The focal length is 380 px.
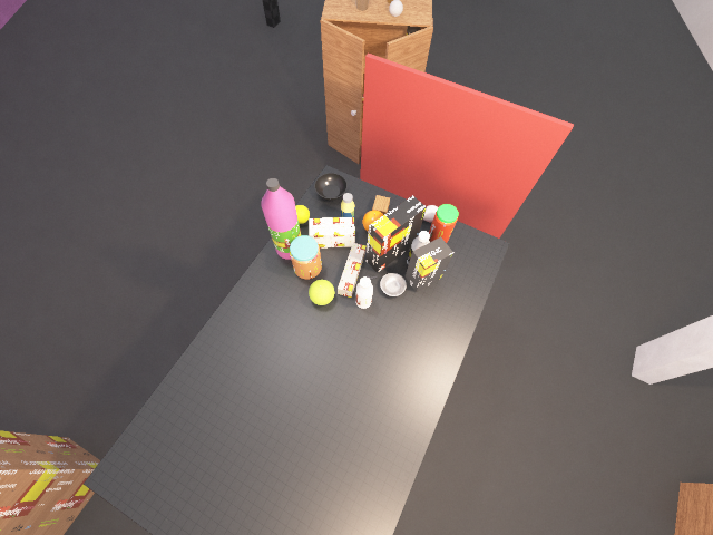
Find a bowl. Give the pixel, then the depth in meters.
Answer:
(392,284), 1.151 meters

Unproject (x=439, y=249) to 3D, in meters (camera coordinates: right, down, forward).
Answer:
(0.228, -0.051, 1.035)

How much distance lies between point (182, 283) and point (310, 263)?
1.165 m

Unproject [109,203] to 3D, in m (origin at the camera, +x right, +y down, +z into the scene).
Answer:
(-1.423, -0.369, 2.170)

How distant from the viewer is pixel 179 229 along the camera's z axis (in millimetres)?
2098

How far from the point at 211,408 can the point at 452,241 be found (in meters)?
0.867

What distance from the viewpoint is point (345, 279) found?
3.658 ft

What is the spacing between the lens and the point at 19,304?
1.870 meters

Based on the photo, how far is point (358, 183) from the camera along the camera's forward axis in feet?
4.393

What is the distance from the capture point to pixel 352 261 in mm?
1144

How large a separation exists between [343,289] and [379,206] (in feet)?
1.049

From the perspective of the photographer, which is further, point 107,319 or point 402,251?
point 107,319

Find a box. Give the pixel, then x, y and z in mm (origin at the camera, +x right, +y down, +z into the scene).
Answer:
(351,270), at (-15, 8, 1129)

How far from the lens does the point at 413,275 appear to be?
3.613 feet

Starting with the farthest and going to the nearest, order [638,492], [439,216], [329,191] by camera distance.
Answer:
[638,492], [329,191], [439,216]

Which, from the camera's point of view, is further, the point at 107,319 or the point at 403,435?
the point at 107,319

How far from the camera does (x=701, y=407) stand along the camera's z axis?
1708 mm

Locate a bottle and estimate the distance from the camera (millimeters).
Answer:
(280, 217), 993 millimeters

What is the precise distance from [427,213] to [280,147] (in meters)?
1.497

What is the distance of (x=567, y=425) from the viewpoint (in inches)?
65.40
